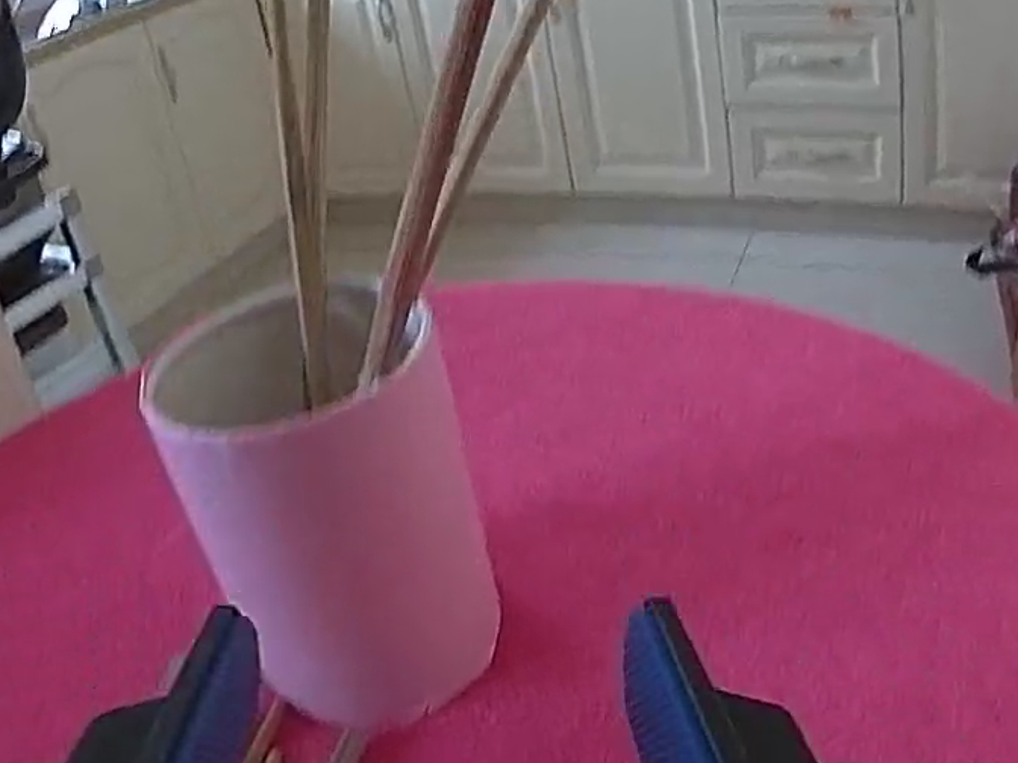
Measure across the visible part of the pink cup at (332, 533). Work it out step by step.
Real size ≈ 13.2 cm
Opposite edges: (269, 294), (384, 729)
Size in pixels = sqrt((384 - 269)^2 + (729 - 294)^2) = 450 px
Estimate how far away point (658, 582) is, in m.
0.289
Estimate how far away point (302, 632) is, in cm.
24.5
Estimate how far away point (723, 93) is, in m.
1.964
